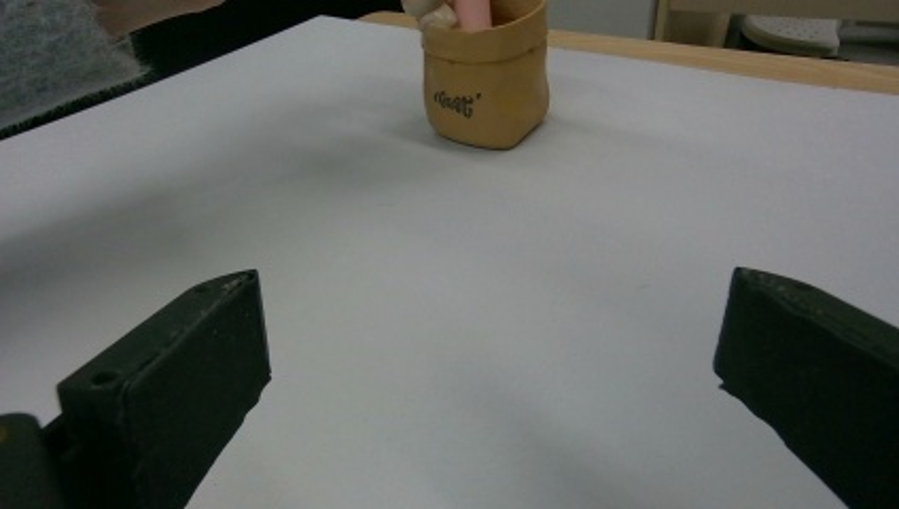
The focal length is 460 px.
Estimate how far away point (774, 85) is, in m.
0.308
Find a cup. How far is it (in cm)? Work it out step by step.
Position in the image: (486, 90)
Edges: (425, 75), (545, 75)
Size in pixels = 545 − 425 = 120 px
True size ≈ 7.6 cm
Distance from the camera = focal length × true size ÷ size in pixels = 460 × 7.6 ÷ 120 = 29.1 cm
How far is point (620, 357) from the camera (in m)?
0.174
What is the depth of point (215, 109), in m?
0.445
